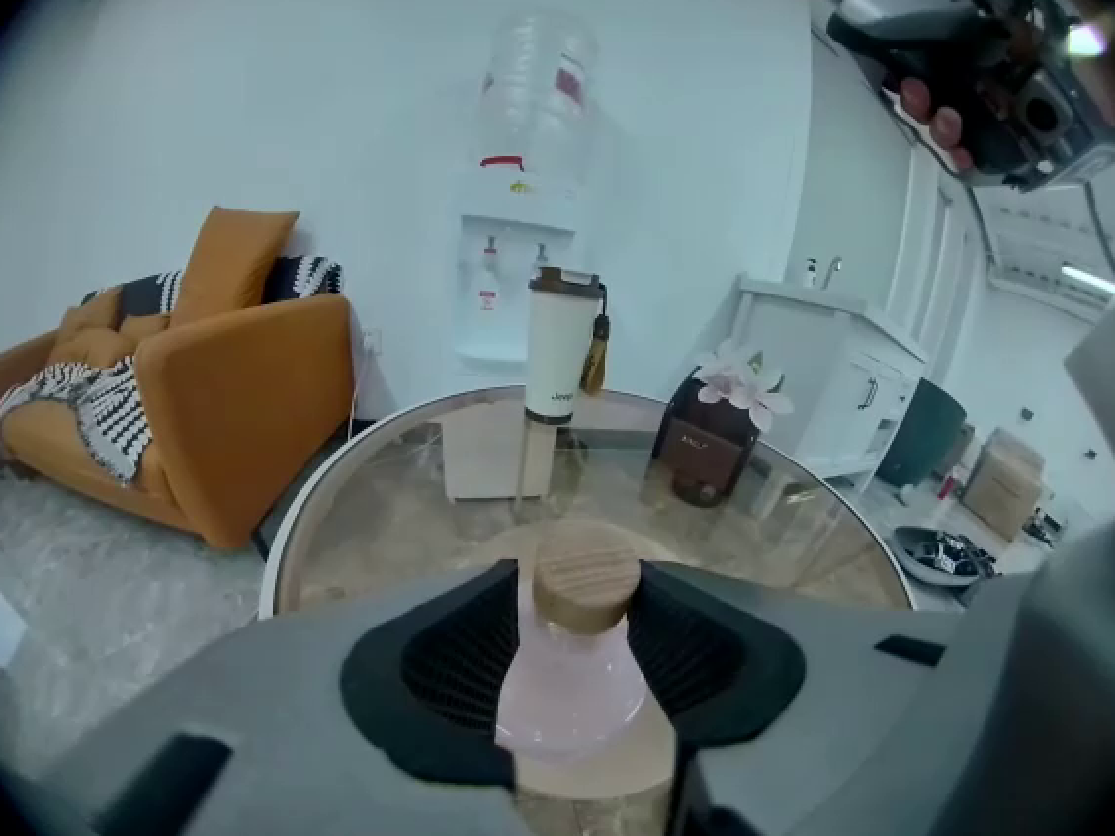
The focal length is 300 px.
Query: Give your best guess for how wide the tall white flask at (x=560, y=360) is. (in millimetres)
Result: 78 mm.
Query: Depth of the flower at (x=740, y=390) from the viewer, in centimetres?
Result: 27.4 cm.
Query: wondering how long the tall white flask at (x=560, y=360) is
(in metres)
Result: 0.190 m.
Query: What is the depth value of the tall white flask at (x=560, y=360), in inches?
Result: 14.1 in.
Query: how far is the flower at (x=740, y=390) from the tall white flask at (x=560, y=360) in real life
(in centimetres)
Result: 20.5 cm.
